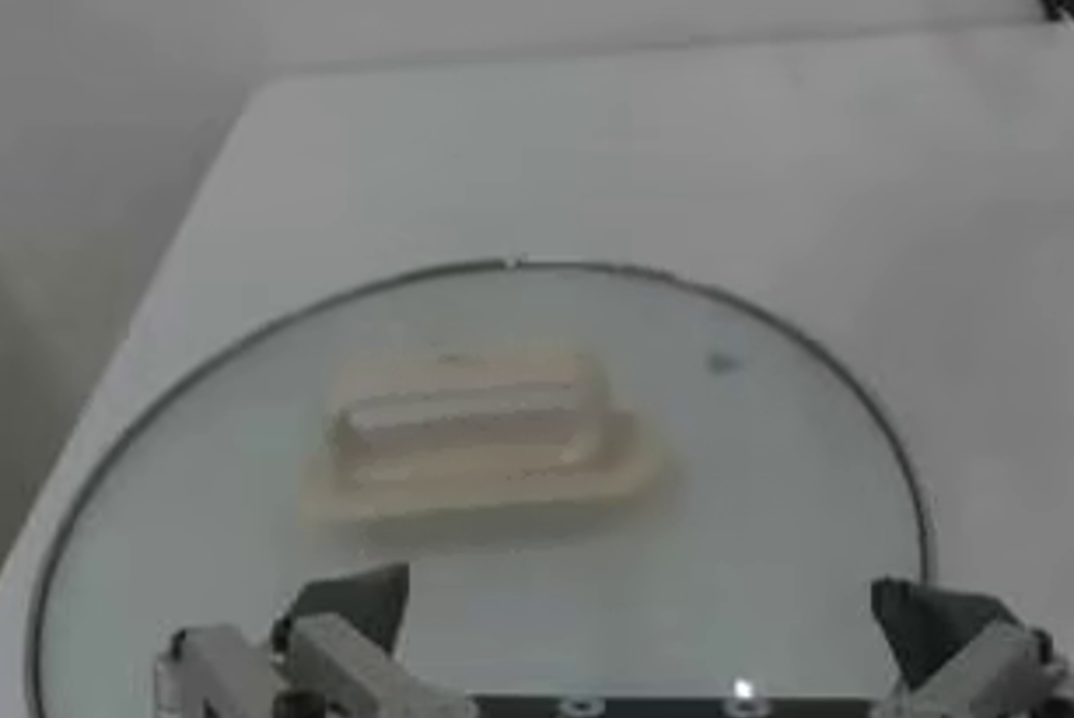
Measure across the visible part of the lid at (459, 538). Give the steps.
Physical size ≈ 28.8 cm
Edge pixels: (28, 672), (877, 410)
Apparent size = √((877 - 28)² + (672 - 410)²) = 889 px
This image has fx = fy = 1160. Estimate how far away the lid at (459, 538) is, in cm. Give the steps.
Distance from the camera = focal length × physical size / apparent size = 1160 × 28.8 / 889 = 37.6 cm
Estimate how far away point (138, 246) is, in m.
0.72
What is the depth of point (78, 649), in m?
0.35
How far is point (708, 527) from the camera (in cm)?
36.9
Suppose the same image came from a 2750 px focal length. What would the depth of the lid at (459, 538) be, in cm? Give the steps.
Distance from the camera = focal length × physical size / apparent size = 2750 × 28.8 / 889 = 89.1 cm
